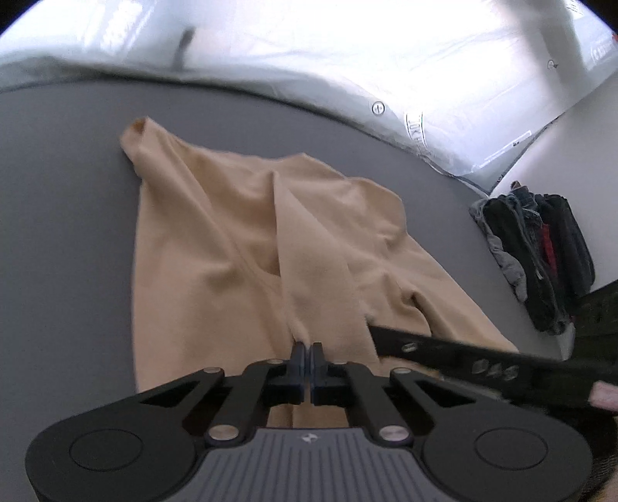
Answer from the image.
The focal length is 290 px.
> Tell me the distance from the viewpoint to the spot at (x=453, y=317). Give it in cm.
The distance between the lens and the spot at (x=453, y=317) is 29 cm.
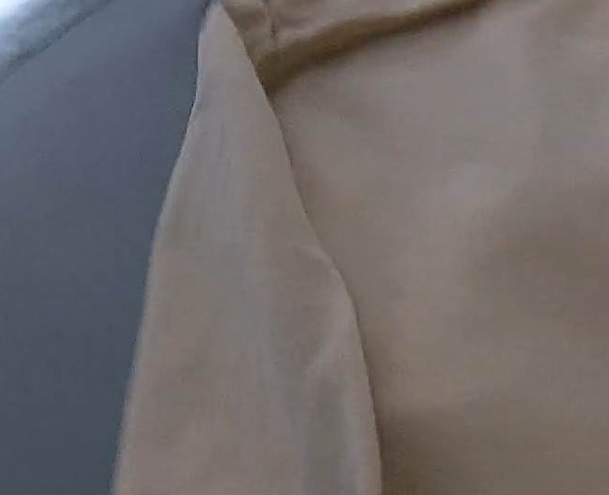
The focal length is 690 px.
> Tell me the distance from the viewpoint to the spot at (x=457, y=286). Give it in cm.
The distance between the lens and the spot at (x=457, y=286) is 20 cm.
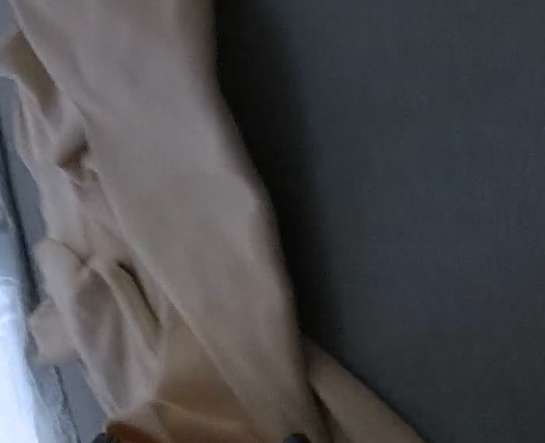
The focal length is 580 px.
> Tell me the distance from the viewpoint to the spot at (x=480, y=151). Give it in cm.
The distance between the lens and the spot at (x=480, y=151) is 8 cm.
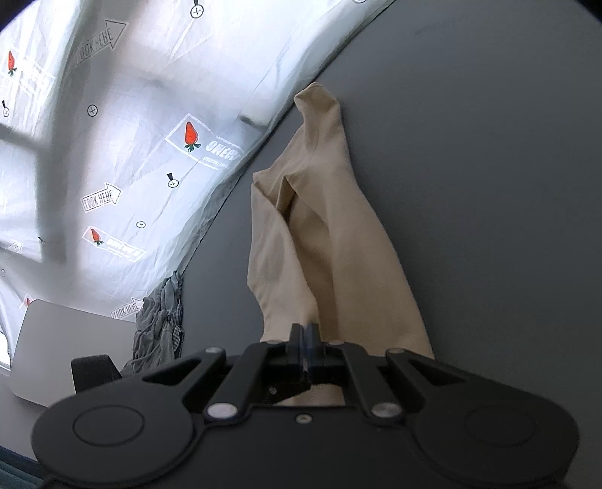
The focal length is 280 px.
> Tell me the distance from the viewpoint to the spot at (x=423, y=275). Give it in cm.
The distance between the lens and the spot at (x=423, y=275) is 18 cm.
